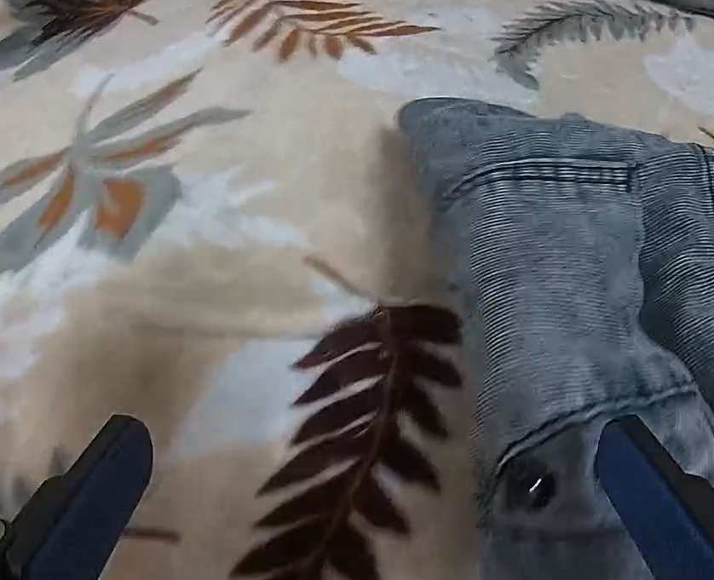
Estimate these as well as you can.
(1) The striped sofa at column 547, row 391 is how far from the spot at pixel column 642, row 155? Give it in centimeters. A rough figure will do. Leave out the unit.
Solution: not in this picture
(2) Point to a leaf-patterned blanket, then give the depth in centimeters.
Solution: column 137, row 212, 23 centimeters
